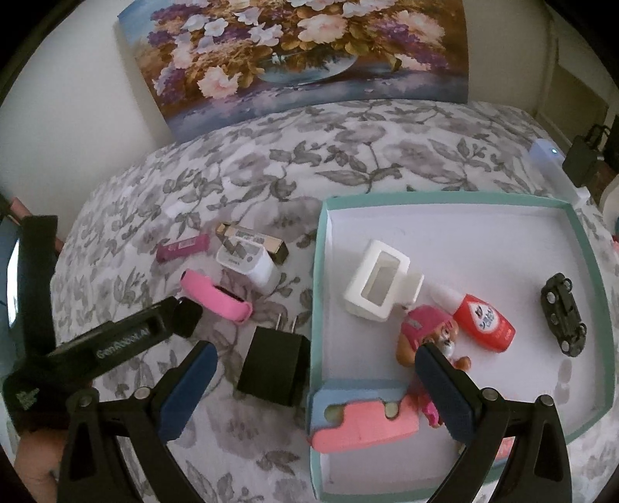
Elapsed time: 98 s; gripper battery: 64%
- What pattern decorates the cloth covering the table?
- It has a grey floral pattern of flowers and leaves.
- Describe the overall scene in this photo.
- A gripper reaches over a table where a white tray with a teal rim holds a toy figure, a red and white bottle, an upside-down black toy car and a few other small items. To the left of the tray lie a black plug with prongs, a white plug and some small pink items. A painting stands at the back of the table, and a hand is visible at the lower left.
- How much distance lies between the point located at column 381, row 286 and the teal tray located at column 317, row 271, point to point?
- 4.7 cm
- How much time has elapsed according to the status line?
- The elapsed time is 98 s.
